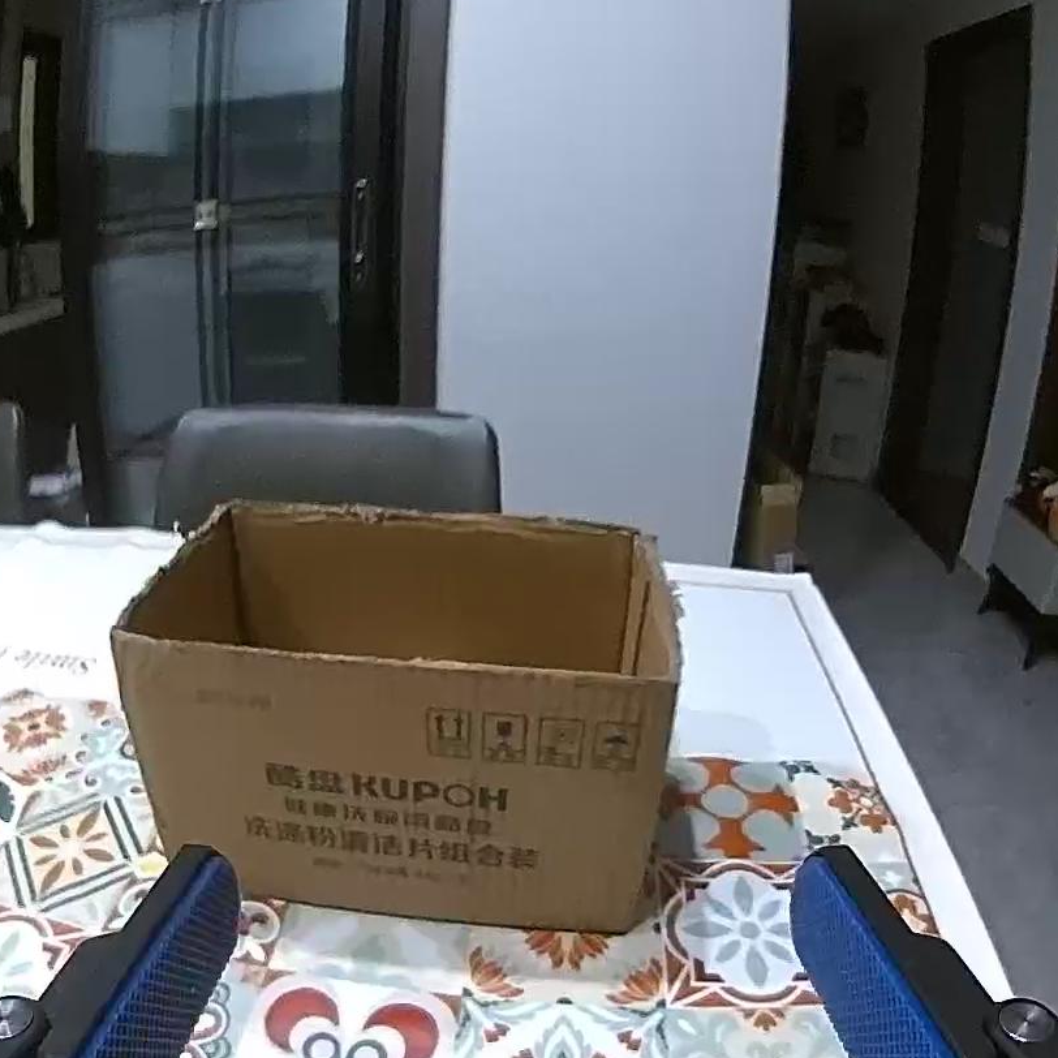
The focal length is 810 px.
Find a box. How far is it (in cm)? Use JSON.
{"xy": [407, 740], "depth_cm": 31.0}
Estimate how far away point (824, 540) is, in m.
2.797
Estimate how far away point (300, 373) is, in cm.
156.6
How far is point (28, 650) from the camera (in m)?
0.565
